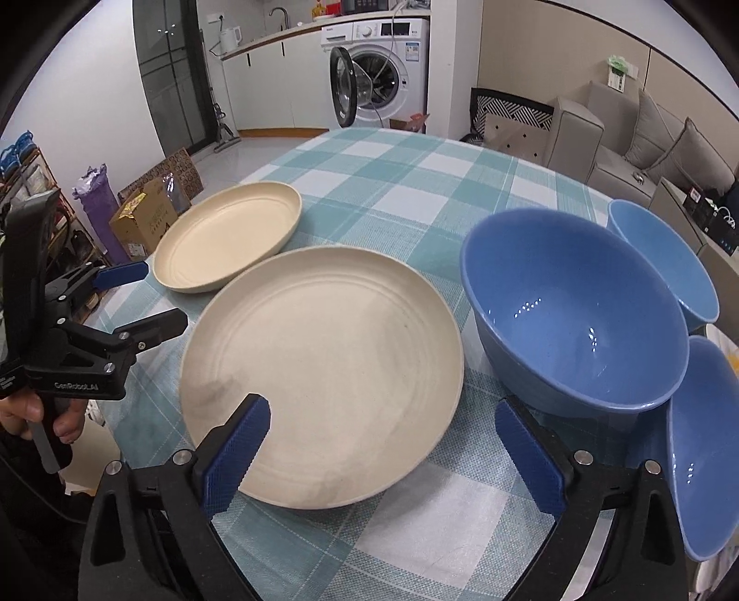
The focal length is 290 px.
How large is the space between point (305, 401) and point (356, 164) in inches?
14.93

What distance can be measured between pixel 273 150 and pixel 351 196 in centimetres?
182.2

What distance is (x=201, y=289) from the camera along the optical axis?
0.229m

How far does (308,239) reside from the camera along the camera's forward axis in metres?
0.293

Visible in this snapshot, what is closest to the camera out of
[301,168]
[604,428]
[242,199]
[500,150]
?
[604,428]

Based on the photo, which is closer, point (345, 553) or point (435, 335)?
point (345, 553)

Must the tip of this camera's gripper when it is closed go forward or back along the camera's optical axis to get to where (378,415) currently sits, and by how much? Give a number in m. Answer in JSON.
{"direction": "forward", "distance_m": 0.047}

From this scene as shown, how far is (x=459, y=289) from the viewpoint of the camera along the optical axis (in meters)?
0.246

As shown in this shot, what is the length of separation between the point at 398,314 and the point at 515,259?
0.328 feet

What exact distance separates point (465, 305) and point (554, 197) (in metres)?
0.299

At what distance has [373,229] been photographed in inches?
11.78

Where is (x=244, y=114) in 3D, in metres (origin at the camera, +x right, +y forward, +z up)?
(-1.190, 1.735, 1.764)

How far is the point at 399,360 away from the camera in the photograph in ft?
0.646

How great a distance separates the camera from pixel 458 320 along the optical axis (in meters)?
0.227

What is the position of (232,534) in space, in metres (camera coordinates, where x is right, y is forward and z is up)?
(-0.100, 0.128, -0.142)

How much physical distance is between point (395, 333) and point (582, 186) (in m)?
0.498

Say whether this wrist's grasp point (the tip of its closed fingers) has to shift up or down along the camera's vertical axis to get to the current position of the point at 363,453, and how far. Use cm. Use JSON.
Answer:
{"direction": "down", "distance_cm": 4.5}

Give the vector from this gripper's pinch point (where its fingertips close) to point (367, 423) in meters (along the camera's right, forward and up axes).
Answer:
(-0.010, 0.044, -0.029)

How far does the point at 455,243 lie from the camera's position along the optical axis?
0.932 feet

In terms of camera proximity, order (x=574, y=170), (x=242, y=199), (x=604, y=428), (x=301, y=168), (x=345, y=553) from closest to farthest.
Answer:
(x=345, y=553), (x=604, y=428), (x=242, y=199), (x=301, y=168), (x=574, y=170)

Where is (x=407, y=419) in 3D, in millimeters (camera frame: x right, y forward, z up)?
(15, 170, -62)

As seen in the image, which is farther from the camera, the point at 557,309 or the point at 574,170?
the point at 574,170

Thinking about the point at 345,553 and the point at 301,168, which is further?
the point at 301,168

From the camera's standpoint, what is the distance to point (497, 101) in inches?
50.24

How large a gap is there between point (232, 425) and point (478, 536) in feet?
0.517

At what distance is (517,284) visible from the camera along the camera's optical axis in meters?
0.201

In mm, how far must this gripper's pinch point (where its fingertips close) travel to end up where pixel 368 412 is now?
54
